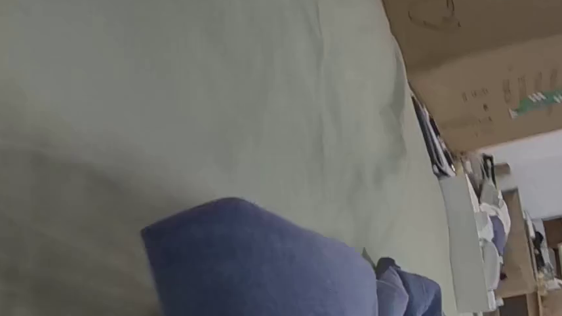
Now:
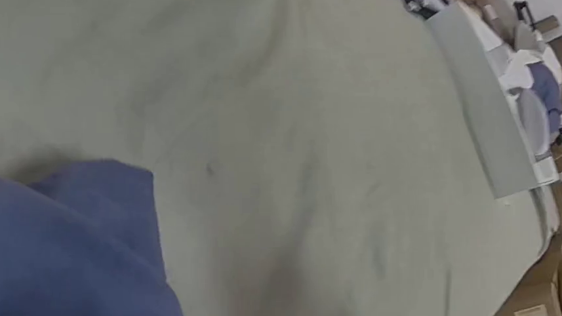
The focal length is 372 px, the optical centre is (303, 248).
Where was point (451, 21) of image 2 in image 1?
[456, 184]
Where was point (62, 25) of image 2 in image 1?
[350, 167]
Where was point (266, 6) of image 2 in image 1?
[396, 173]
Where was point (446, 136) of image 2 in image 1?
[443, 267]
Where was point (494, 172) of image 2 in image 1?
[460, 295]
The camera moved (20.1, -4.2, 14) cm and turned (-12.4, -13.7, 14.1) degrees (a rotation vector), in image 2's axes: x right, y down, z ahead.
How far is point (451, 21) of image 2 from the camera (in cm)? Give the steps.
Match in image 1: (456, 184)
Lens distortion: too large to triangulate
Estimated depth: about 43.2 cm
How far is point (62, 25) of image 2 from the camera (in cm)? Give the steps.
Match in image 1: (350, 167)
Lens distortion: too large to triangulate
Estimated depth: about 13.5 cm
